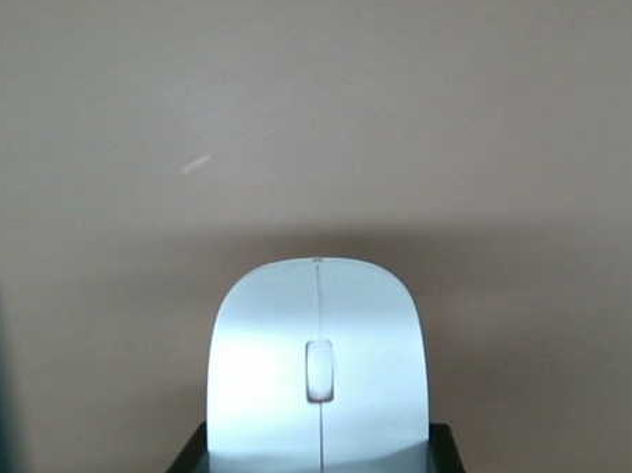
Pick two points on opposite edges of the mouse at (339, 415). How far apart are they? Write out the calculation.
True span ≈ 5.7 cm
Opposite edges: (206, 415), (428, 415)
Span in the image = 428 − 206 = 222 px
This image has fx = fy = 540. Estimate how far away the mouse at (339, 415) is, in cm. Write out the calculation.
Distance from the camera = focal length × true span / span in the image = 540 × 5.7 / 222 = 13.9 cm
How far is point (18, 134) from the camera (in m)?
0.210
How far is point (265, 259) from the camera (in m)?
0.223
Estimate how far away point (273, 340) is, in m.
0.140
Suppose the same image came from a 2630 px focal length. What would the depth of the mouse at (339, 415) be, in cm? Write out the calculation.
Distance from the camera = focal length × true span / span in the image = 2630 × 5.7 / 222 = 67.5 cm
